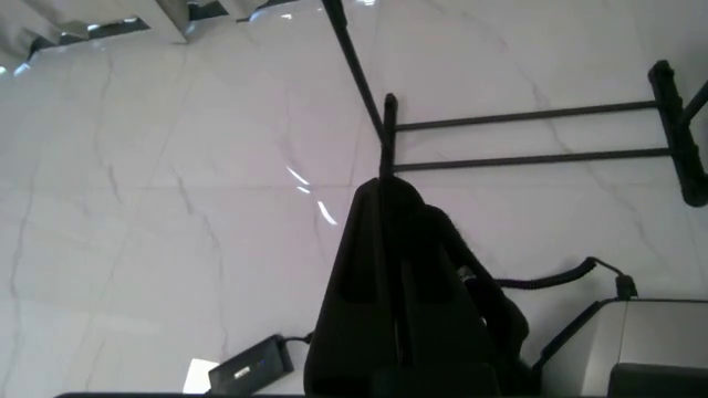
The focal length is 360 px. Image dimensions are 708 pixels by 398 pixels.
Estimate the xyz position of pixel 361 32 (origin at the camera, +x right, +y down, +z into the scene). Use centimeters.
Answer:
(3.2, -63.8, 136.0)

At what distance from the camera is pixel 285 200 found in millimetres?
1126

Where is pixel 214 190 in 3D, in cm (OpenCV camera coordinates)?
(-47.4, -3.3, 122.6)

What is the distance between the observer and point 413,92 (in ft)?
3.84

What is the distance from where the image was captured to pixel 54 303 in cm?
120.0

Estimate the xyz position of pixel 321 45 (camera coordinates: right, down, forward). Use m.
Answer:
(-0.122, -0.603, 1.395)

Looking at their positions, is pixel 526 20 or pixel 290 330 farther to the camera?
pixel 526 20

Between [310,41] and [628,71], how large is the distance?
3.507 feet

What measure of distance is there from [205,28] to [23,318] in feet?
4.47

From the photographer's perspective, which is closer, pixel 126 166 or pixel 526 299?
pixel 526 299

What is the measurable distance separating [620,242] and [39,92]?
2.55 m

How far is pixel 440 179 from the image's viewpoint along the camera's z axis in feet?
3.30

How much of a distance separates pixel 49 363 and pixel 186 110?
3.206 ft

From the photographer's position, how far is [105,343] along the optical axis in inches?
42.26

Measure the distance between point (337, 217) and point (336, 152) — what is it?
231 millimetres

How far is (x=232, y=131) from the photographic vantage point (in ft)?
4.35

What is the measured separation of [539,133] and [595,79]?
0.24m

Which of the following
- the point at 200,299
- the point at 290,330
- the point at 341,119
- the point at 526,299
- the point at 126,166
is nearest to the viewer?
the point at 526,299

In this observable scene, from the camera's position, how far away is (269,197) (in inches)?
45.27

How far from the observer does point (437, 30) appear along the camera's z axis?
1256 mm

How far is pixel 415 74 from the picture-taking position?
119.9cm

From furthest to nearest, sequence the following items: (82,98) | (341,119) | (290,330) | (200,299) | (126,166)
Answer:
(82,98) → (126,166) → (341,119) → (200,299) → (290,330)

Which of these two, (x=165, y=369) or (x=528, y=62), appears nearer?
(x=165, y=369)
